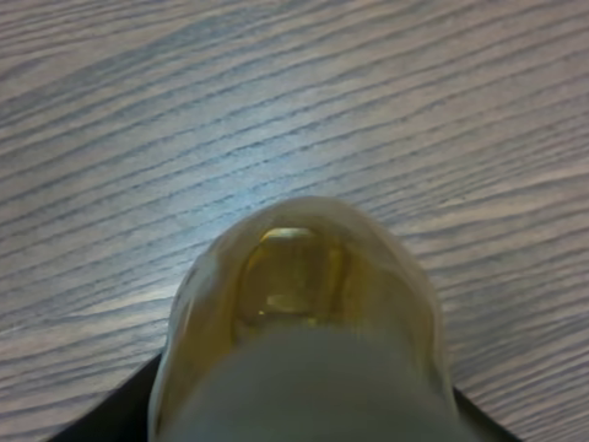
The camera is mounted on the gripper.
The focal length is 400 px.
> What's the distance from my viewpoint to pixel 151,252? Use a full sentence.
Pixel 151,252 lies at roughly 7.1 inches from the camera.
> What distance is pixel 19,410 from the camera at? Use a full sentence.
Along the camera's viewing axis, pixel 19,410 is 6.7 inches out.
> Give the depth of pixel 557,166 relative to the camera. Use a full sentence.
Looking through the camera, pixel 557,166 is about 8.0 inches away.
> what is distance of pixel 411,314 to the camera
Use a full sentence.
The distance between the camera and pixel 411,314 comes out to 7.4 inches.
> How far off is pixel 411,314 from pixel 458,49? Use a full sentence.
distance from pixel 458,49 to pixel 411,314 is roughly 5.3 inches
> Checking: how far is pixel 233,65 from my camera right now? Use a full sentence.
From the lens, pixel 233,65 is about 7.6 inches away.
